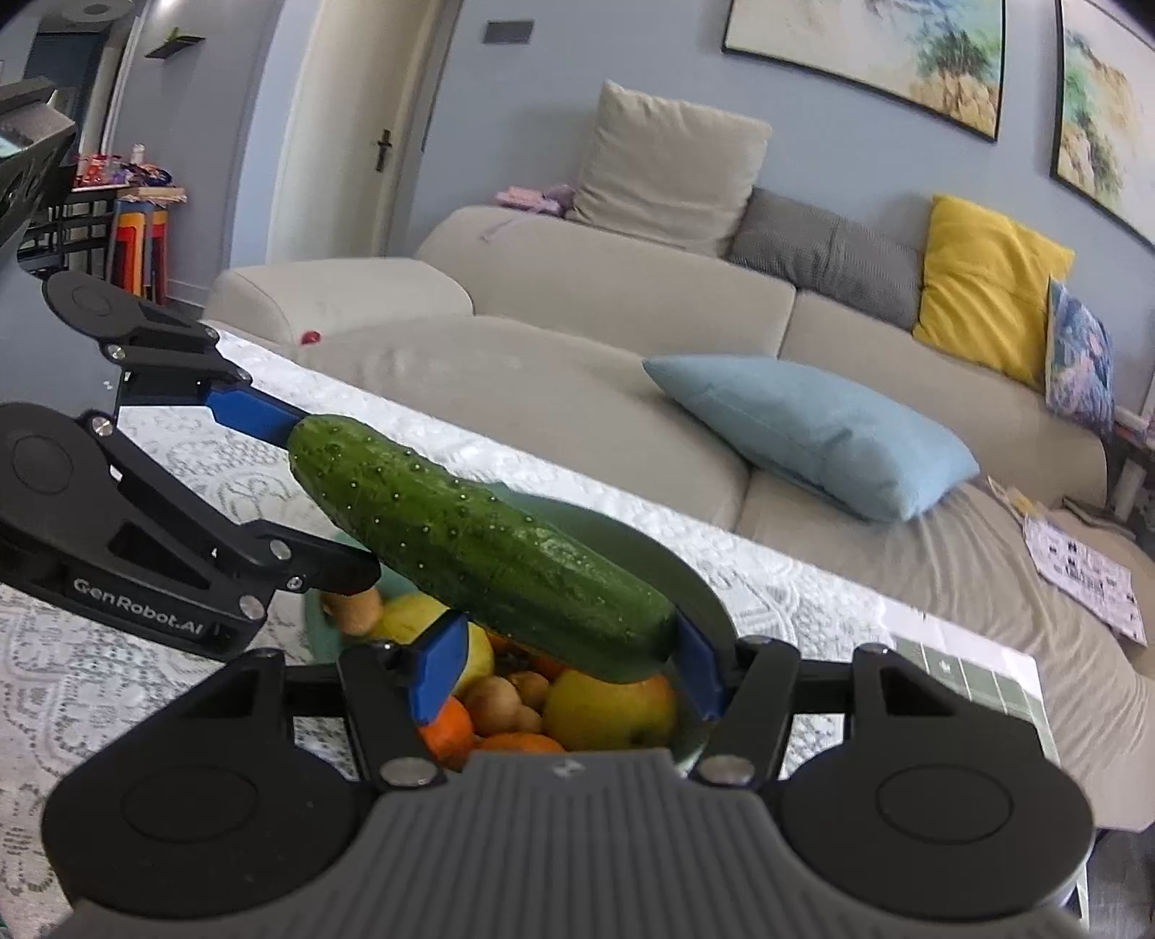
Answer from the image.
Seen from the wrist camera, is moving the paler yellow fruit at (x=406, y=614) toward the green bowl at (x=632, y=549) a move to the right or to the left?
right
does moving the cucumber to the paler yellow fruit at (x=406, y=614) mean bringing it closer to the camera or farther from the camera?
farther
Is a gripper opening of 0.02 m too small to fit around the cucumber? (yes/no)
yes
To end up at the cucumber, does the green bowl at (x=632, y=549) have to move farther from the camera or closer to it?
closer
